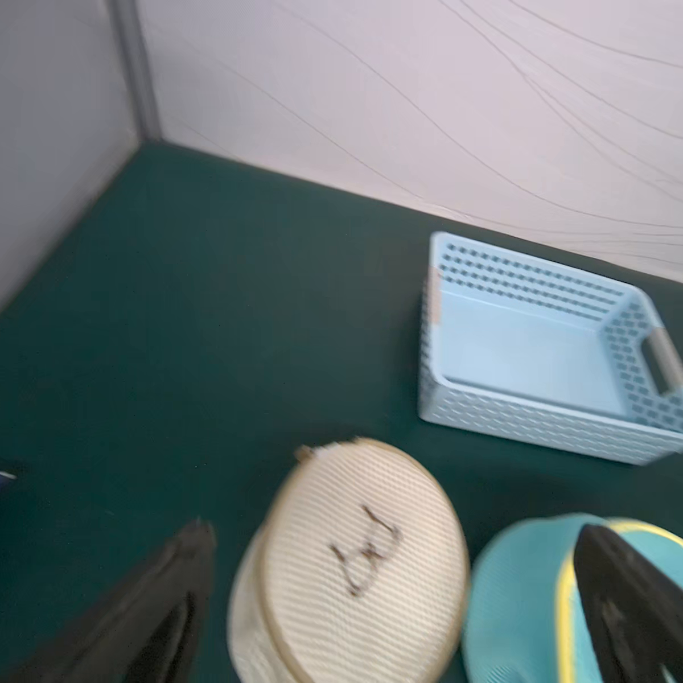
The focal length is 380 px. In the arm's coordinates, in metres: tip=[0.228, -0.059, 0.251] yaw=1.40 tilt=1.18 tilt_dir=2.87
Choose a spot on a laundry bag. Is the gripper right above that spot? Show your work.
Laundry bag: pixel (349, 593)
Where the gripper would land: (322, 621)
Gap right in the picture ≈ 0.016 m
Gap up in the picture ≈ 0.014 m
Picture right, in the arm's axes = (cos(yaw), sin(yaw)) = (cos(1.40), sin(1.40)) = (0.170, 0.985)
Picture up, in the arm's axes = (-sin(yaw), cos(yaw)) = (-0.985, 0.170)
Move = gap right · picture right + gap up · picture up = 0.016 · (0.170, 0.985) + 0.014 · (-0.985, 0.170) = (-0.011, 0.018) m
Goal = tip + move = (0.228, -0.059) + (-0.011, 0.018) = (0.217, -0.041) m
Length of the move = √((-0.011)² + 0.018²) = 0.021 m
Lined up (within 0.02 m)? 0.021 ≥ 0.02, so no
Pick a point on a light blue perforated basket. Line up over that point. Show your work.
Light blue perforated basket: pixel (550, 363)
Where the gripper would land: (322, 621)
Gap right in the picture ≈ 0.266 m
Gap up in the picture ≈ 0.264 m
Picture right, in the arm's axes = (cos(yaw), sin(yaw)) = (cos(1.40), sin(1.40)) = (0.170, 0.985)
Picture up, in the arm's axes = (-sin(yaw), cos(yaw)) = (-0.985, 0.170)
Move = gap right · picture right + gap up · picture up = 0.266 · (0.170, 0.985) + 0.264 · (-0.985, 0.170) = (-0.215, 0.307) m
Goal = tip + move = (0.228, -0.059) + (-0.215, 0.307) = (0.013, 0.248) m
Length of the move = √((-0.215)² + 0.307²) = 0.375 m
Lined up already (within 0.02 m)? 0.375 ≥ 0.02, so no
